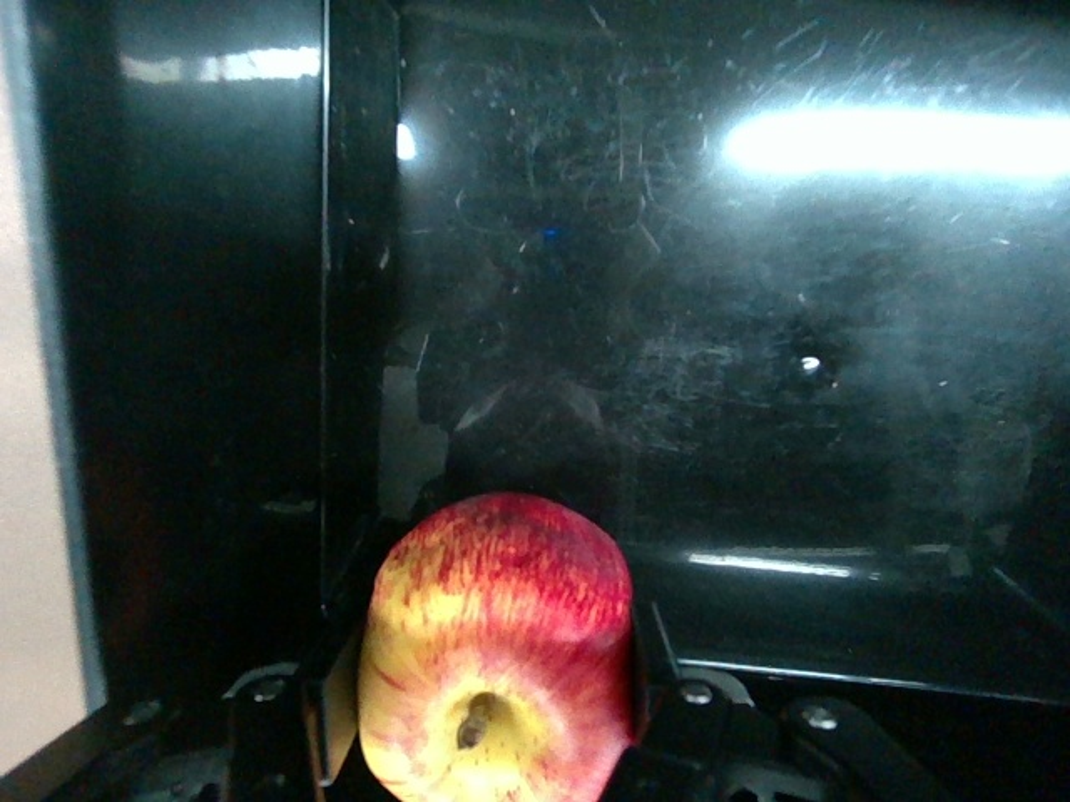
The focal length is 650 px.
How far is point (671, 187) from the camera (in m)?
0.183
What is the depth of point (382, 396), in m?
0.205
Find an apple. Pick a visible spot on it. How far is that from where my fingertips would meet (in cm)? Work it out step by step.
Where the fingertips would meet: at (499, 653), depth ~ 16.4 cm
Apple: at (495, 644), depth ~ 12.7 cm
Ahead = object depth - fingertip depth = 12.7 - 16.4 = -3.7 cm
Right of the fingertips ~ 0.2 cm
Down from the fingertips ~ -1.6 cm
Total distance = sqrt(ahead**2 + right**2 + down**2) = sqrt((-3.7)**2 + 0.2**2 + (-1.6)**2) = 4.0 cm
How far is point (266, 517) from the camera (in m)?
0.173
